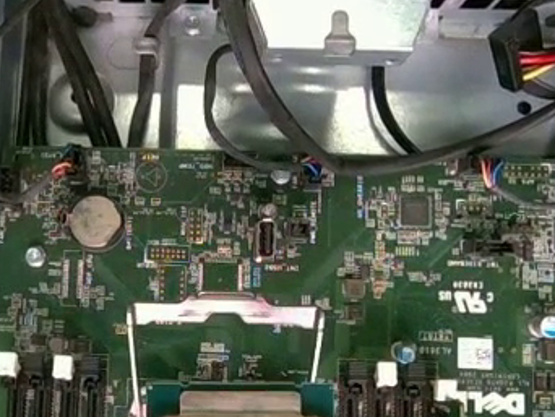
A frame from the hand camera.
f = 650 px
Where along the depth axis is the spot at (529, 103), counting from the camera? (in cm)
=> 28.1cm
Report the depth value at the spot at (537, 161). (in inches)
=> 10.4in
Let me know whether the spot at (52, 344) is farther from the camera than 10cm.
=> yes
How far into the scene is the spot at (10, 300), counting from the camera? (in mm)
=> 236mm
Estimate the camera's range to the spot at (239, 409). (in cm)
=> 14.7cm
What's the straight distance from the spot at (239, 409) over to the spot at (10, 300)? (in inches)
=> 5.1in
